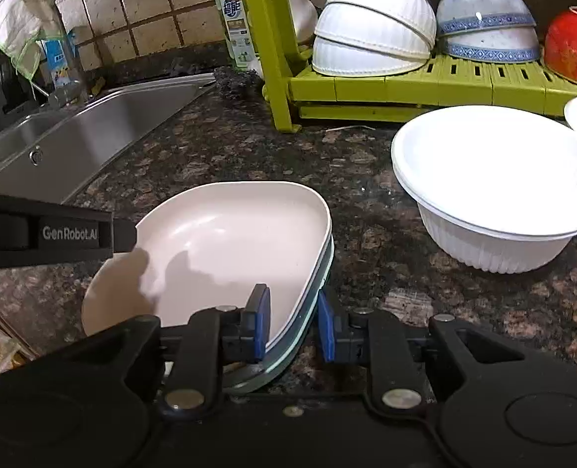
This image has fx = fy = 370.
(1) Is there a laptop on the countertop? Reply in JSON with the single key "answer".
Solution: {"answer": "no"}
(2) Depth to the spot located at (212, 244), please.
Solution: About 21.3 cm
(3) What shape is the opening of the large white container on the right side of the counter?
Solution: Round
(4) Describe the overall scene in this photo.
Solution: A robotic gripper is at a dark speckled kitchen counter, close to a pale, rounded dish or tray standing on its side. A metal sink is on the left, and bowls are stacked upside down on a green rack at the back. A white container stands on the right.
(5) What is the distance between the camera and the white bowl located at (500, 185)?
Solution: About 20.7 cm
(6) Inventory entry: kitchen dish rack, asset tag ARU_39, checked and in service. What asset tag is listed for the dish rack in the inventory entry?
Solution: ARU_39
